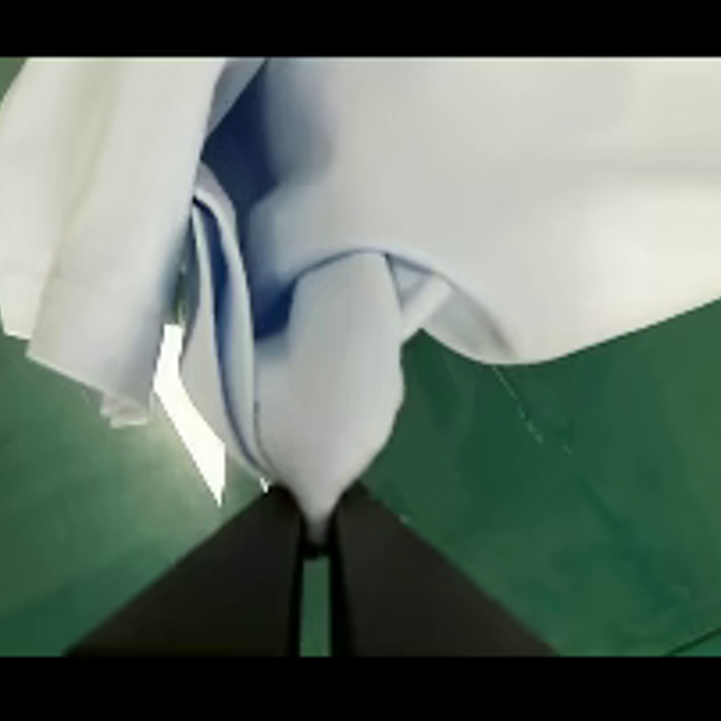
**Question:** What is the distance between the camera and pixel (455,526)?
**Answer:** approx. 37.1 cm

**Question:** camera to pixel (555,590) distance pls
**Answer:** approx. 38.3 cm

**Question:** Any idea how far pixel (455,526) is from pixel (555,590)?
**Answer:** approx. 5.6 cm

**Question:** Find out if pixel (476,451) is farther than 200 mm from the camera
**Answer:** yes

